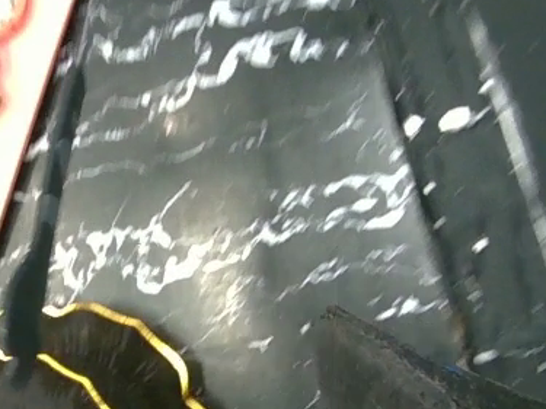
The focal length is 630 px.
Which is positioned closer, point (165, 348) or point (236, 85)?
point (165, 348)

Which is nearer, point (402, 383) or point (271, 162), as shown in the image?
point (402, 383)

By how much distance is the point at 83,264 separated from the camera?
49.6cm

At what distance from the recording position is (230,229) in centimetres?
49.1

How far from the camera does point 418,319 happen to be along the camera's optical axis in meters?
0.472

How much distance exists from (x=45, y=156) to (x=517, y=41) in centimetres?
36.6

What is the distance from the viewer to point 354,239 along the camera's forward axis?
0.483 m

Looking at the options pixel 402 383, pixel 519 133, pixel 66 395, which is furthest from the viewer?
pixel 519 133

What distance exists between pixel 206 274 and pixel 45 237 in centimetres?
13.9

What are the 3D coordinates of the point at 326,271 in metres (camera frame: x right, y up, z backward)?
(0.037, -0.050, -0.481)

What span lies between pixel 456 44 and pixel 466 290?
0.177 m

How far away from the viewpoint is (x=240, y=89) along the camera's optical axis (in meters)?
0.504

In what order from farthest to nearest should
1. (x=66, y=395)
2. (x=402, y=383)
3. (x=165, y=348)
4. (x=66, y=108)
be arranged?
(x=66, y=108) > (x=165, y=348) > (x=66, y=395) > (x=402, y=383)

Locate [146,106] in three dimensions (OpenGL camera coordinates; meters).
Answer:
(-0.103, 0.080, -0.509)

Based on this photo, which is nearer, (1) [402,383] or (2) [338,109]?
(1) [402,383]

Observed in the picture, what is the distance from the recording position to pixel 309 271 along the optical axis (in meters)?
0.482

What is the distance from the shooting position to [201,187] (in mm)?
496

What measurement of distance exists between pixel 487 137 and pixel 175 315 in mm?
259

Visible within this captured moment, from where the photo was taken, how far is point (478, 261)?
1.558ft

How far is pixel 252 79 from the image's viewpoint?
0.505 m

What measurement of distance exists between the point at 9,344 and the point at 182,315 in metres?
0.142

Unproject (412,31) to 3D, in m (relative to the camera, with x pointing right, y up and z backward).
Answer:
(0.099, 0.127, -0.500)

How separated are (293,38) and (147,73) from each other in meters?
0.118
